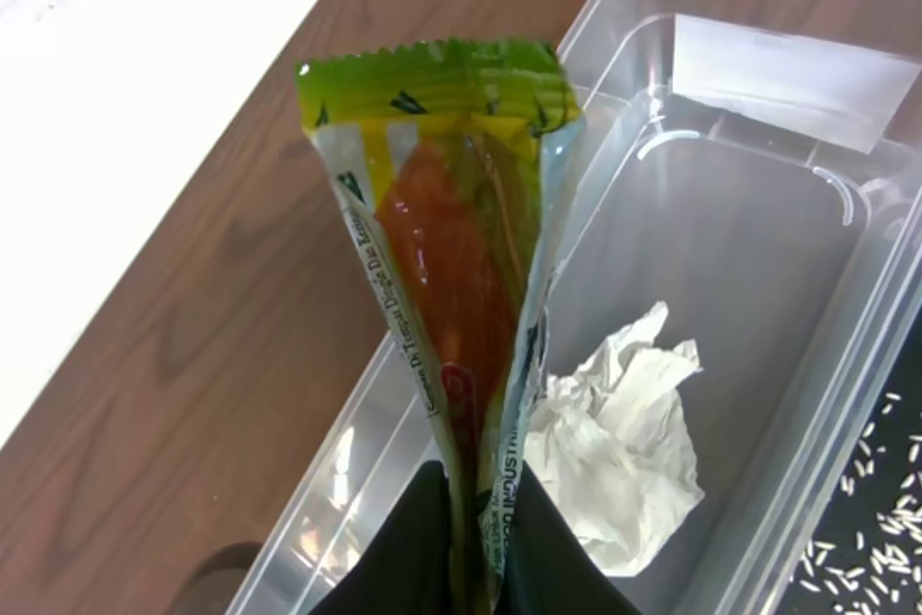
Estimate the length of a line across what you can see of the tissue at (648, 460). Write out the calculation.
Actual size ~ 7.3 cm
Edges: (584, 364), (685, 514)
Size in the image = sqrt((685 - 584)**2 + (514 - 364)**2) = 181 px
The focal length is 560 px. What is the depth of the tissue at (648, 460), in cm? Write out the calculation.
Distance = focal length * actual size / size in the image = 560 * 7.3 / 181 = 22.6 cm
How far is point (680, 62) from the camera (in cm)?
25.5
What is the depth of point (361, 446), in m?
0.20
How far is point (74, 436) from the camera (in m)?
0.37
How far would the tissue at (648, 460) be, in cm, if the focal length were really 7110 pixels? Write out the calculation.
Distance = focal length * actual size / size in the image = 7110 * 7.3 / 181 = 286.8 cm
